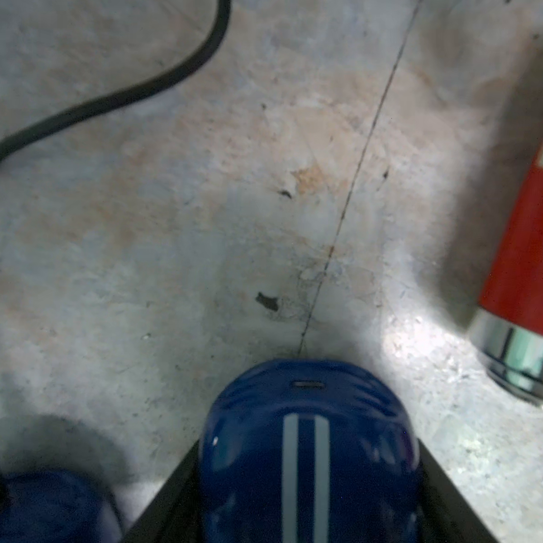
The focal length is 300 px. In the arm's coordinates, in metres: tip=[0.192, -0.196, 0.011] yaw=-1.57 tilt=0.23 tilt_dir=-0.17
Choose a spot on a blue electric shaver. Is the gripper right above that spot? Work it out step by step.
Blue electric shaver: pixel (304, 413)
Where the gripper would land: (307, 437)
Error right in the picture ≈ -0.002 m
Error up in the picture ≈ 0.029 m
Picture right, in the arm's axes = (cos(yaw), sin(yaw)) = (cos(-1.57), sin(-1.57)) = (0.001, -1.000)
Picture up, in the arm's axes = (-sin(yaw), cos(yaw)) = (1.000, 0.001)
Move = error right × picture right + error up × picture up = -0.002 × (0.001, -1.000) + 0.029 × (1.000, 0.001) = (0.029, 0.002) m
Target = tip + move = (0.192, -0.196) + (0.029, 0.002) = (0.221, -0.194) m
Length of the move = √(0.029² + 0.002²) = 0.029 m
Lined up (within 0.02 m)? 0.029 ≥ 0.02, so no
